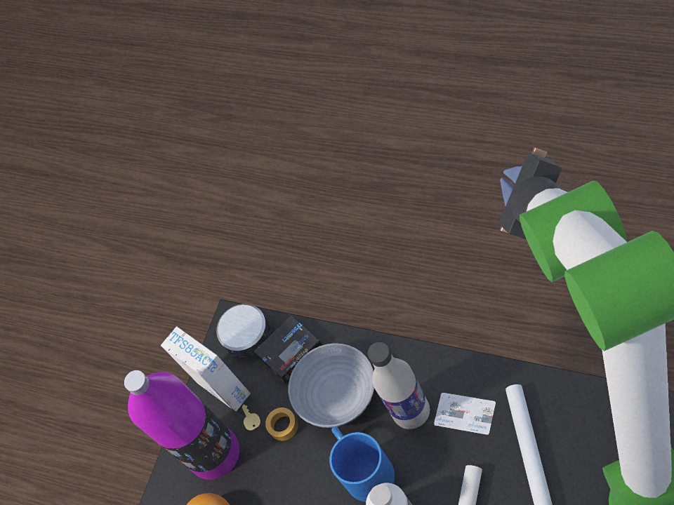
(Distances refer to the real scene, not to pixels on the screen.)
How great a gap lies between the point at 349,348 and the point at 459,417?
204 millimetres

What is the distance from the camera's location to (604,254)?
1.00 meters

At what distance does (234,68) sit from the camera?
11.039 ft

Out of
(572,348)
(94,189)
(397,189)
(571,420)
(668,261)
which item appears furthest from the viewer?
(94,189)

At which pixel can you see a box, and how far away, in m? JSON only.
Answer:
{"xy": [206, 368], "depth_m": 1.648}

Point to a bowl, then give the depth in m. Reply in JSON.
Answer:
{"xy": [331, 385], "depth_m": 1.756}

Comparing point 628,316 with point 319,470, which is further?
point 319,470

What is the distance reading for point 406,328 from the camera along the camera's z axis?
9.189 feet

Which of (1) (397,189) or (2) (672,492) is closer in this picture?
(2) (672,492)

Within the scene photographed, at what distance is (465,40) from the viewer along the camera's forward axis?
3.19m

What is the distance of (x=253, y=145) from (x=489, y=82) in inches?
27.50

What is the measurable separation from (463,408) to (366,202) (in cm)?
138.3

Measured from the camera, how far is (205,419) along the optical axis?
1.61m

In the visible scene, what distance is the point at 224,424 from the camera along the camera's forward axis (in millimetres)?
1713

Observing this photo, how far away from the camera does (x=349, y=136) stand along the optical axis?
10.279 ft

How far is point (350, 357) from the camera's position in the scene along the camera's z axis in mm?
1751

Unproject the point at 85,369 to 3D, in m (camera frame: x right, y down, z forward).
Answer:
(-0.682, 0.317, 2.986)

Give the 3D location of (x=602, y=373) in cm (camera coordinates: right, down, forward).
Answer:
(62.9, 28.8, 261.5)

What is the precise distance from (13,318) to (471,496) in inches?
74.83
